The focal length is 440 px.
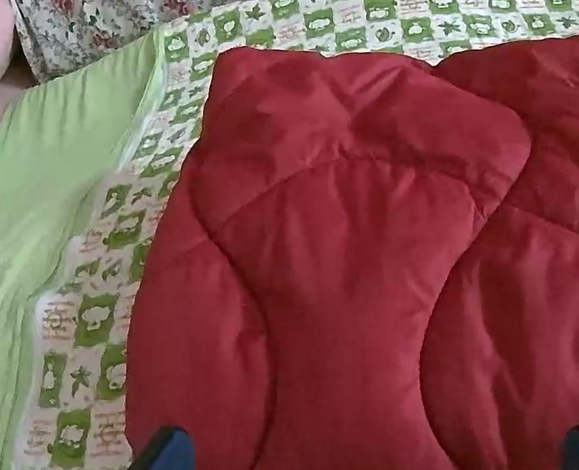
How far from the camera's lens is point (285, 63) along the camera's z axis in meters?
0.280

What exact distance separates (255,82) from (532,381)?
23.3cm

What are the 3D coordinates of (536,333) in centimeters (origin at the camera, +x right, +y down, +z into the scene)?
(8.9, 3.4, 13.7)

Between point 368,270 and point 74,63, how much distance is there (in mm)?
699

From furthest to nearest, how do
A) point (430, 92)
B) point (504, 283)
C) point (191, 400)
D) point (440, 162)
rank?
point (430, 92)
point (440, 162)
point (191, 400)
point (504, 283)

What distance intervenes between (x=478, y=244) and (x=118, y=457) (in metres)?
0.254

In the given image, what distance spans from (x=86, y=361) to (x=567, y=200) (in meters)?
0.334

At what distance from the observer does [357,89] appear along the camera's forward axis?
254 mm

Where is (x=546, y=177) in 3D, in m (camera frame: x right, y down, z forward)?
(0.116, -0.030, 0.175)

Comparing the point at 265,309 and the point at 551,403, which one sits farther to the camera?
the point at 265,309

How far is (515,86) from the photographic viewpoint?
233 mm

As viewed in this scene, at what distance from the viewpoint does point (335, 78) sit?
0.261 meters

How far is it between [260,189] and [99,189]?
0.997ft

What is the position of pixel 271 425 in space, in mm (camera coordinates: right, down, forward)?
(-9, 74, 161)

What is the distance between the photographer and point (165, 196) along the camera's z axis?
40.2cm

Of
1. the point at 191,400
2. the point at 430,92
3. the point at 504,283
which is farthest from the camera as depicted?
the point at 430,92

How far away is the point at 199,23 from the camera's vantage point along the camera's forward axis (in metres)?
0.564

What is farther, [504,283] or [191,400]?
[191,400]

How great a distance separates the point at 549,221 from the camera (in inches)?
6.35

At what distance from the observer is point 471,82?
10.07 inches

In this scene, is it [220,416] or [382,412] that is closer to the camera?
[382,412]

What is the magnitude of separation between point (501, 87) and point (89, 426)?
35.7 centimetres

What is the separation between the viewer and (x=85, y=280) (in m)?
0.358
